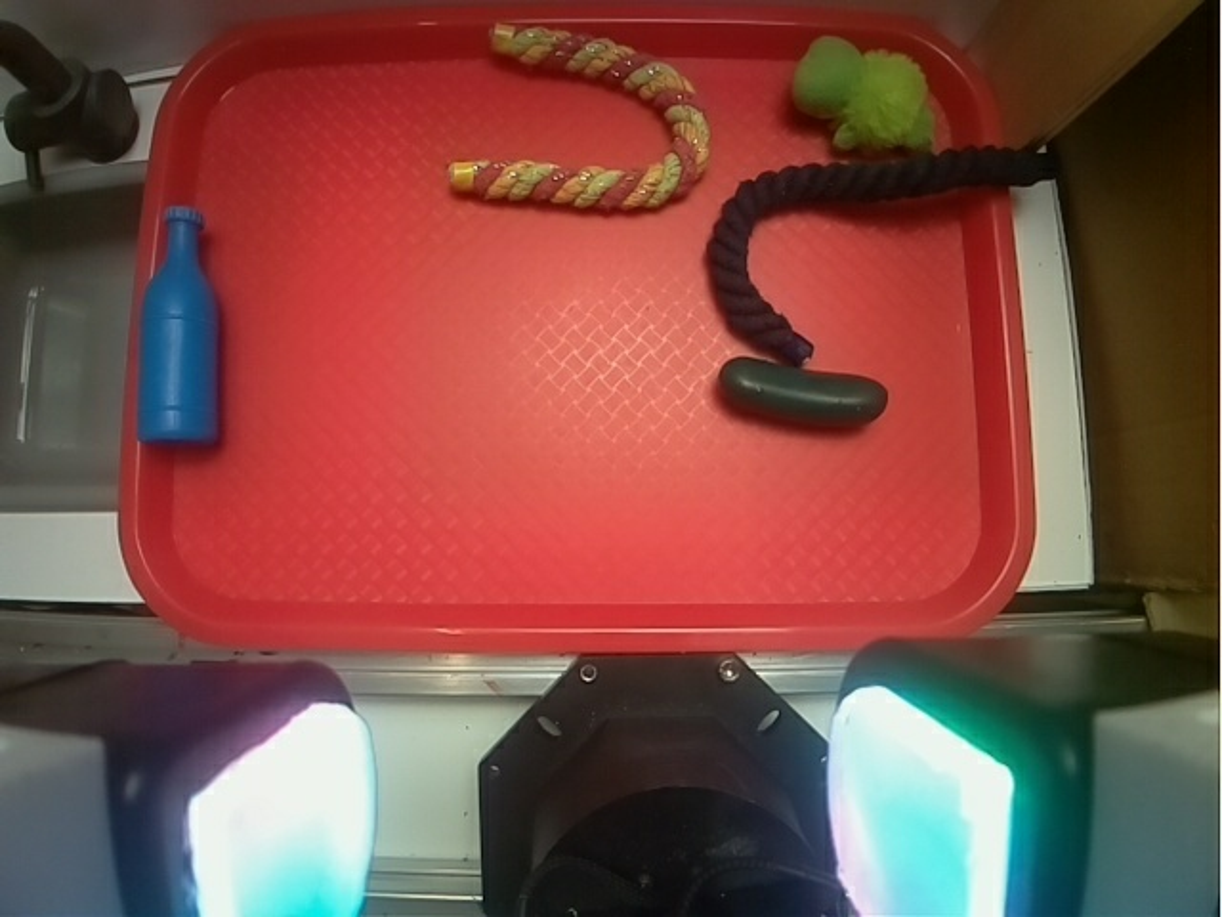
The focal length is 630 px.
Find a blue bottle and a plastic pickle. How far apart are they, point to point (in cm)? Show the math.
Blue bottle: pixel (178, 352), depth: about 27.7 cm
Plastic pickle: pixel (802, 392), depth: about 27.3 cm
Difference in the image plane: about 28.0 cm
Depth difference = 27.7 - 27.3 = 0.4 cm
Distance = sqrt(difference in the image plane^2 + depth difference^2) = sqrt(28.0^2 + 0.4^2) = 28.0 cm
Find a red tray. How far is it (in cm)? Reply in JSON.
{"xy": [575, 518], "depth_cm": 28.9}
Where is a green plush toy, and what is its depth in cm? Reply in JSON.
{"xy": [863, 92], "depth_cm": 27.3}
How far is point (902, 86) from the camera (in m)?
0.270
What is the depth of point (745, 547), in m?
0.287
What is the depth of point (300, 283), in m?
0.302
